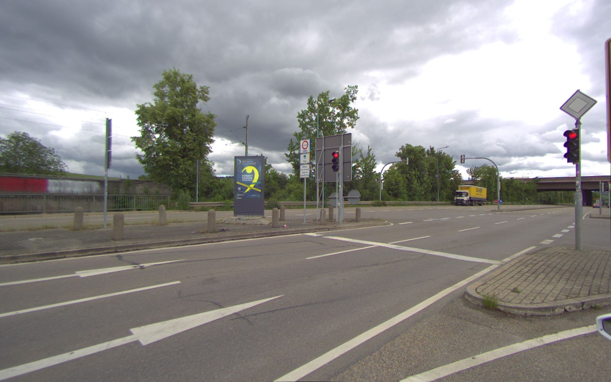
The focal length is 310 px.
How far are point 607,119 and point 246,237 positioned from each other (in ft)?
34.4

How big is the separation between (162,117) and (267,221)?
1507 centimetres

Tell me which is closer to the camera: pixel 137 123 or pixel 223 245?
pixel 223 245

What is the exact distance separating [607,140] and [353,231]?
25.2 feet

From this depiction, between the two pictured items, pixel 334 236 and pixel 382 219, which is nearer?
pixel 334 236

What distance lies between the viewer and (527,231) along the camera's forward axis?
13782 mm

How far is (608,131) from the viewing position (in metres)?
8.37

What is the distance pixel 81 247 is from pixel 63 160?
4767 centimetres

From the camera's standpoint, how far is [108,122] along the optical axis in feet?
35.9

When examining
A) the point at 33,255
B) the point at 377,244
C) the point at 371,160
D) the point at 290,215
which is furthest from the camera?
the point at 371,160

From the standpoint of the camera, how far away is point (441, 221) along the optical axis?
1705 cm

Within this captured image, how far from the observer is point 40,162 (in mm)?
41385

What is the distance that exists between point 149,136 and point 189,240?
1673cm

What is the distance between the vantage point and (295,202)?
31385 millimetres

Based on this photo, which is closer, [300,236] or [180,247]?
[180,247]

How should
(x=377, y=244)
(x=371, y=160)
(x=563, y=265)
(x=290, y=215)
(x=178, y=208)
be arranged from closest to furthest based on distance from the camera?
1. (x=563, y=265)
2. (x=377, y=244)
3. (x=290, y=215)
4. (x=178, y=208)
5. (x=371, y=160)

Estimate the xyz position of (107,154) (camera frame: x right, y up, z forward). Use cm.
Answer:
(-706, 133, 1106)

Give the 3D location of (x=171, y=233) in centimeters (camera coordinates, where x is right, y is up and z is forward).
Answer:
(-407, -116, 932)

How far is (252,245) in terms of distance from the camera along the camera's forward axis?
336 inches

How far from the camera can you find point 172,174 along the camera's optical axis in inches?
941

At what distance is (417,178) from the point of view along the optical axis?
56499mm

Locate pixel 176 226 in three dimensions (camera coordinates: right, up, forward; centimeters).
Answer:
(-470, -113, 1119)

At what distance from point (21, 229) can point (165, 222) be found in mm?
4215
